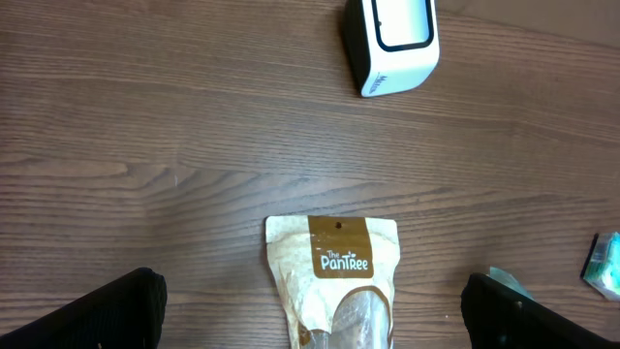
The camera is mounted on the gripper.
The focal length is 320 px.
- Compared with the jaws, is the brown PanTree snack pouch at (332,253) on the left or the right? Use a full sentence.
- The brown PanTree snack pouch at (332,253) is positioned to the gripper's right.
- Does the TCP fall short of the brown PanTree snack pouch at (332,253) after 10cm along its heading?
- yes
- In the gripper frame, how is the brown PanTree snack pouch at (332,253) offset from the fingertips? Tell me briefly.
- Shift 2.1cm right, 13.6cm down and 17.8cm forward.
